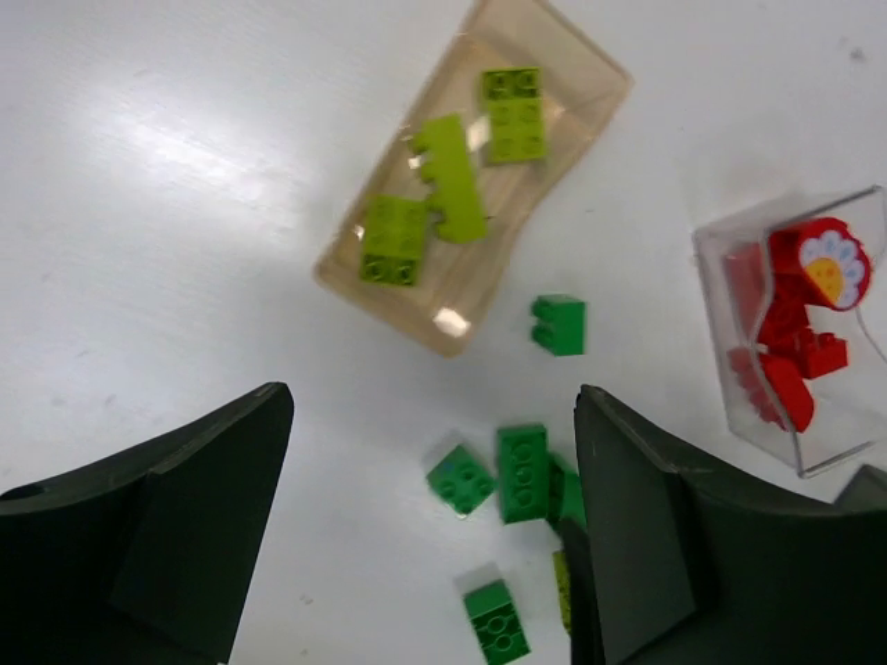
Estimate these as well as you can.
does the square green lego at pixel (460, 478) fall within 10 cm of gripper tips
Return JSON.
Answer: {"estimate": false}
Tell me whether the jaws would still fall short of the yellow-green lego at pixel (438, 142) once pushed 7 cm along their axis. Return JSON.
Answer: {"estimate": true}
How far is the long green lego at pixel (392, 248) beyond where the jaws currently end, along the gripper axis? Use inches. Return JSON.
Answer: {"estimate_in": 5.5}
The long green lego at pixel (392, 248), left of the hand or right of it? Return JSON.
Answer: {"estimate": "left"}
